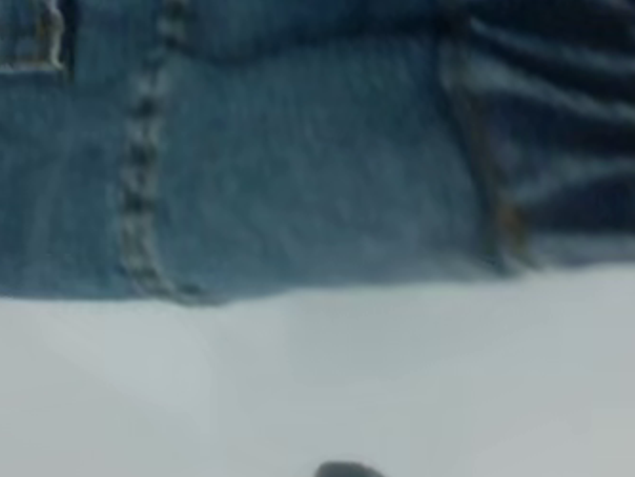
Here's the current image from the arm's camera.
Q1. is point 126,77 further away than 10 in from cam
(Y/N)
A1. N

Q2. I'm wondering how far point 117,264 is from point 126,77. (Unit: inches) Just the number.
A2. 1.4

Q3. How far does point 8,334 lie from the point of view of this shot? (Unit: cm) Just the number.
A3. 27.7

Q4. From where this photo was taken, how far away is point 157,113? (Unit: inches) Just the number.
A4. 7.9

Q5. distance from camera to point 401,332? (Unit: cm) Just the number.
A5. 21.8

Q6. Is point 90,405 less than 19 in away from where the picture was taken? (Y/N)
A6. Y

